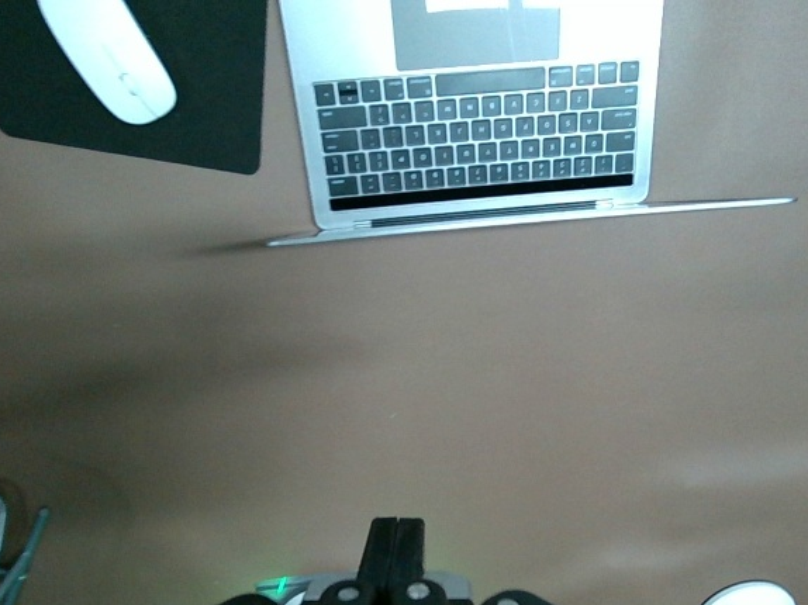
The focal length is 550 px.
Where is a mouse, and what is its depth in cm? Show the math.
Location: (97, 34)
Endpoints: (77, 72), (141, 32)
Apparent size = √((141 - 77)² + (72 - 32)²) = 75 px
Physical size ≈ 5.7 cm
Depth = focal length × physical size / apparent size = 550 × 5.7 / 75 = 41.8 cm
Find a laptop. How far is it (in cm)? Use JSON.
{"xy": [451, 113], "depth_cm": 45.5}
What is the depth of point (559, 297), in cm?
53.5
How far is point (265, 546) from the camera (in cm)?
62.9
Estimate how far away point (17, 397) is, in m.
0.532
